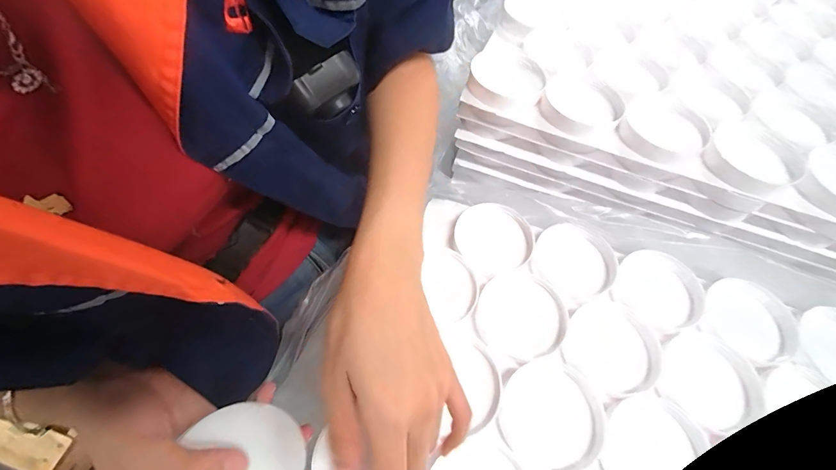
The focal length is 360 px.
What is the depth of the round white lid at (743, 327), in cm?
32.8
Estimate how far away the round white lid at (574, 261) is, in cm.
35.3
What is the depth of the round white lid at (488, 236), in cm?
35.9
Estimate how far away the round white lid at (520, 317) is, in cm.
32.4
